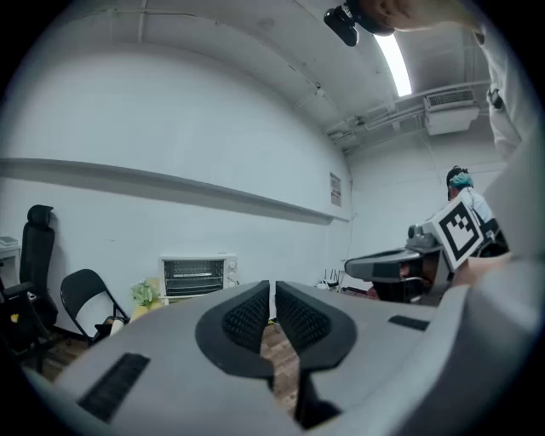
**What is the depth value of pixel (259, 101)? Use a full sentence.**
The camera depth at pixel (259, 101) is 1233 mm.

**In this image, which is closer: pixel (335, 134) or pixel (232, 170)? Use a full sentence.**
Between pixel (335, 134) and pixel (232, 170), the one that comes first in depth is pixel (232, 170).

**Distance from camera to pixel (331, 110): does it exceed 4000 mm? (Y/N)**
N

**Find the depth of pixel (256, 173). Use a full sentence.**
In this image, the depth of pixel (256, 173) is roughly 1177 mm.

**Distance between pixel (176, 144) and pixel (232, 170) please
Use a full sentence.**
A string stretched from pixel (176, 144) to pixel (232, 170) would measure 489 mm.

